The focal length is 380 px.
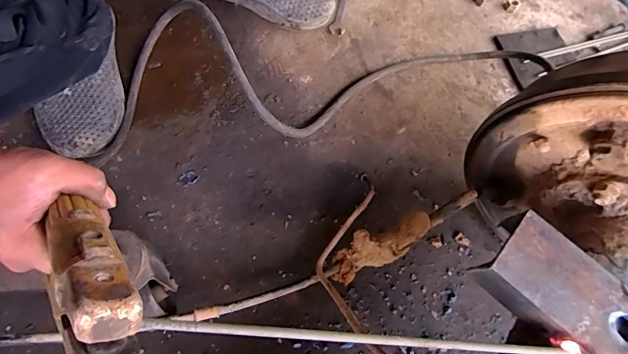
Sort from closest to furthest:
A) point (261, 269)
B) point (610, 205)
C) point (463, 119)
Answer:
point (610, 205), point (261, 269), point (463, 119)

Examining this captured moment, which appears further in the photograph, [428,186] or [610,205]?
[428,186]

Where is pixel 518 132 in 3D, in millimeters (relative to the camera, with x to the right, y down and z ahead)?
(195, -43, 369)

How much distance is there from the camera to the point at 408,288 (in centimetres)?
48.4

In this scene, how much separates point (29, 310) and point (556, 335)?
20.02 inches

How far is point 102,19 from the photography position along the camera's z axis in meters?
0.45

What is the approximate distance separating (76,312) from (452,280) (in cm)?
43.2

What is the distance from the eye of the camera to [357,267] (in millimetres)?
445

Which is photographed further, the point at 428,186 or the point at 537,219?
the point at 428,186

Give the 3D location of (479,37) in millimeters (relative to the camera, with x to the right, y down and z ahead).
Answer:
(287, -243, 667)

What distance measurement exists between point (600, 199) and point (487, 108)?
12.06 inches

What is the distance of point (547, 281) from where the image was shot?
0.961 feet

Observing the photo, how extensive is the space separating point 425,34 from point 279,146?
1.099ft

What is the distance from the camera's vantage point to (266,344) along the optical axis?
43.6 centimetres

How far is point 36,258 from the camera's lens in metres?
0.27

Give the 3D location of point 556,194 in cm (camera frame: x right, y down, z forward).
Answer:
(23.6, 1.6, 38.1)

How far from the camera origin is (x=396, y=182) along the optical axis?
535 mm

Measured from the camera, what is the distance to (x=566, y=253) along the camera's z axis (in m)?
0.30

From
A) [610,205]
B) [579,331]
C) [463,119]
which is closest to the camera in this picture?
[579,331]

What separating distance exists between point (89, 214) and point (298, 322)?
28.2cm

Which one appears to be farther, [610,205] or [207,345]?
[207,345]

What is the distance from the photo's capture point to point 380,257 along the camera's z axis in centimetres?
43.3

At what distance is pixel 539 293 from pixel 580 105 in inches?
5.96
